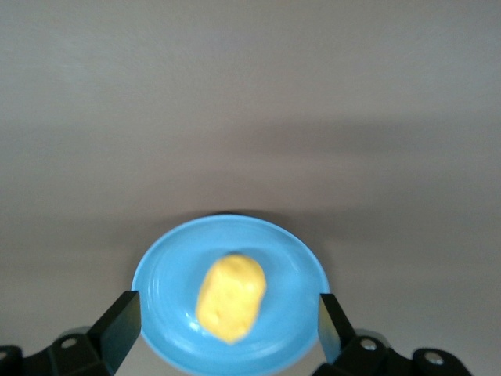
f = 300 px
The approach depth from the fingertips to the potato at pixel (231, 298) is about 9.6 centimetres.
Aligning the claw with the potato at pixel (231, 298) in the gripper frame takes 0.7 centimetres left and 4.7 centimetres down.
